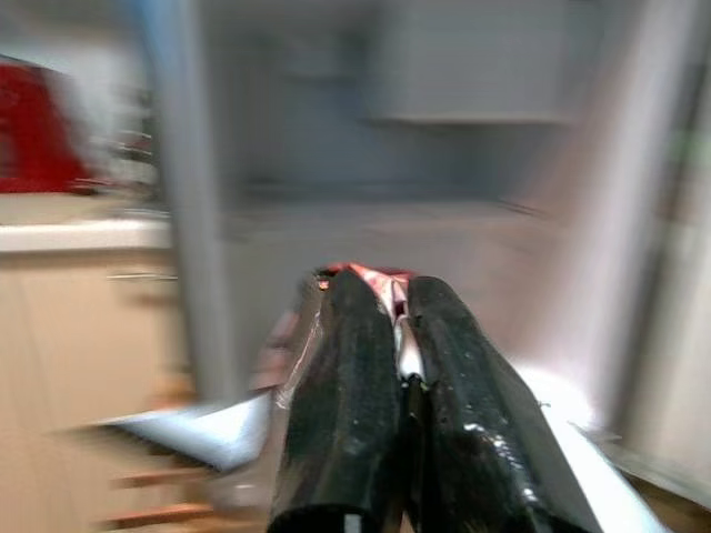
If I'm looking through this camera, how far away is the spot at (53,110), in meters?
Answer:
0.935
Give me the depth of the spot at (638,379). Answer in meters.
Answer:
0.402
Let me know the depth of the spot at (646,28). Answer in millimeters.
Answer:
368
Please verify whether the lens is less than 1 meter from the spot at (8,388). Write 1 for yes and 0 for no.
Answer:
1
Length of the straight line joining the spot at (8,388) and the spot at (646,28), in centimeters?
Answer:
101.4
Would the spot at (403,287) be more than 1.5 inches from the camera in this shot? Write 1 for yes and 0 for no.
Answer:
1
